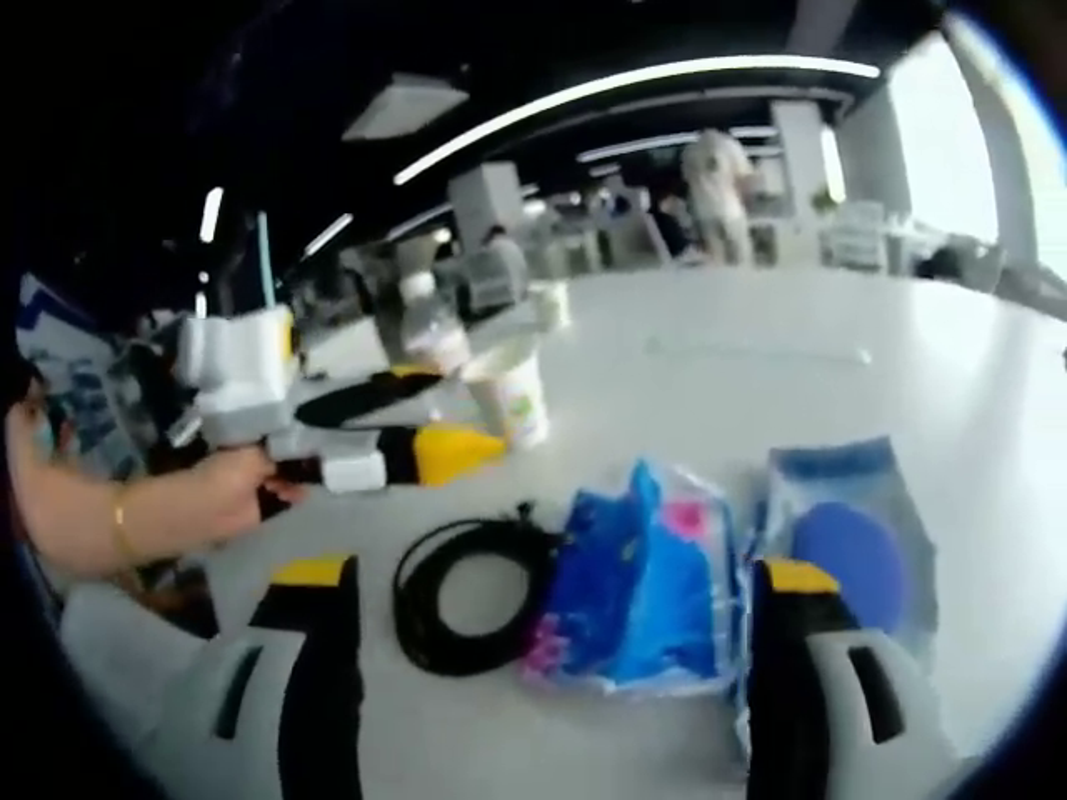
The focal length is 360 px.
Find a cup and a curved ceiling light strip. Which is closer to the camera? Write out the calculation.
Cup: pixel (502, 379), depth ~ 28.7 cm
Curved ceiling light strip: pixel (490, 125), depth ~ 323.7 cm
Compare the depths: 28.7 < 323.7
Closer: cup
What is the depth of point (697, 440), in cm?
27.8
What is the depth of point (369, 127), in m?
2.239
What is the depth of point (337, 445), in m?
0.159
